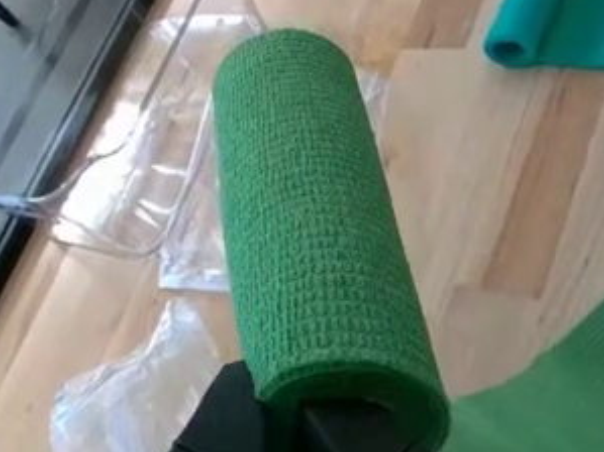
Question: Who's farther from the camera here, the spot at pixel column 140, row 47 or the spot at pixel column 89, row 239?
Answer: The spot at pixel column 140, row 47

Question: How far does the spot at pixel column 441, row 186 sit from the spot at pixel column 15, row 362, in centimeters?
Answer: 34.3 cm

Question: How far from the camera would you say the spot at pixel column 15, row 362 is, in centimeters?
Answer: 48.6 cm

